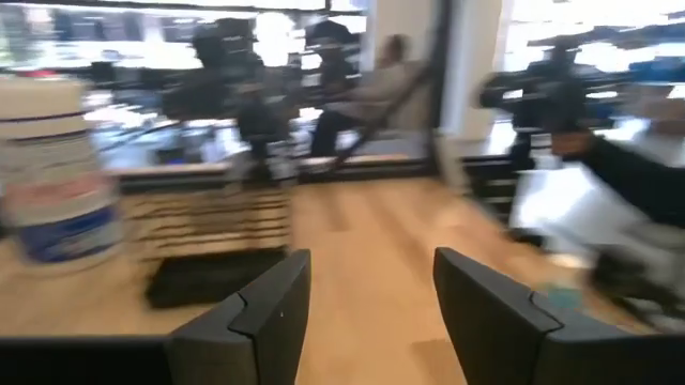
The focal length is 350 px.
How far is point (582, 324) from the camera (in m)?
0.061
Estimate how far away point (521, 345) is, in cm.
6.4
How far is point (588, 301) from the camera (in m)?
0.362
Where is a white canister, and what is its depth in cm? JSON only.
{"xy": [58, 199], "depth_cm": 36.9}
